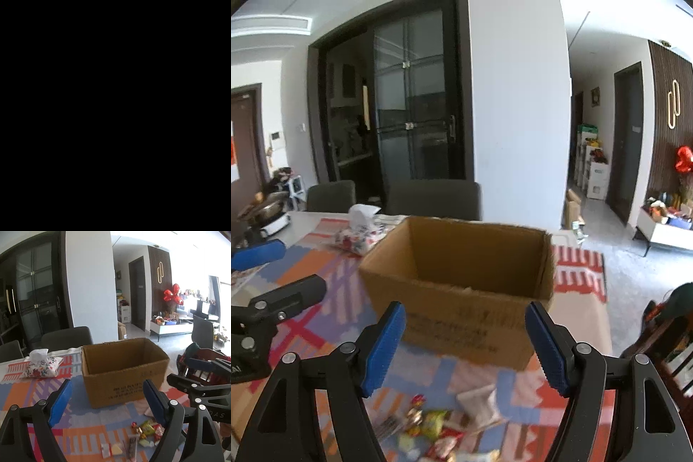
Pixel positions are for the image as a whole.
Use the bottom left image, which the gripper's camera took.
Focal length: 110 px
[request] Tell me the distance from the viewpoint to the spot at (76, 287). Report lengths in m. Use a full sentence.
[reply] Relative to the camera, the spot at (76, 287) sits at a depth of 1.132 m.
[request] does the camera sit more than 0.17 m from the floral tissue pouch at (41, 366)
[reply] Yes
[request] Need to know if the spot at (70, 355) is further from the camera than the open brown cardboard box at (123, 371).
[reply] Yes
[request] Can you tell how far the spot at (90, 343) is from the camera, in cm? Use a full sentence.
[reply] The range from the camera to the spot at (90, 343) is 72.9 cm.
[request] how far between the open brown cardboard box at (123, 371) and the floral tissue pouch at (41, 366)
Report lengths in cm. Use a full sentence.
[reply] In the real scene, the open brown cardboard box at (123, 371) and the floral tissue pouch at (41, 366) are separated by 38.6 cm, point to point.
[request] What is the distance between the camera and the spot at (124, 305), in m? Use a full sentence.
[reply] The range from the camera to the spot at (124, 305) is 3.578 m.
